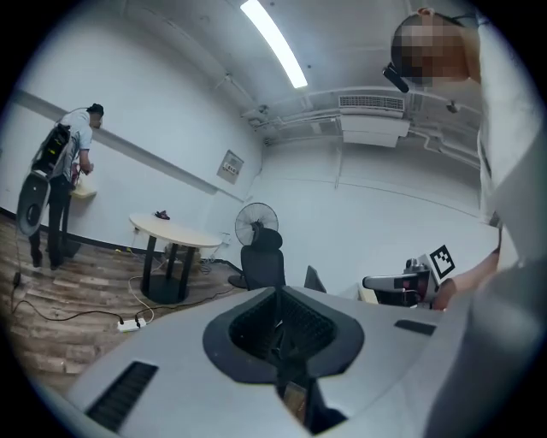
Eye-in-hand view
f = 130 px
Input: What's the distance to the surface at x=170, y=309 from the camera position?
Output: 0.88 m.
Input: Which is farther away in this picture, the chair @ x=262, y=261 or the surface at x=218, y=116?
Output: The surface at x=218, y=116.
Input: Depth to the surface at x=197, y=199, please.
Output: 2.05 m.
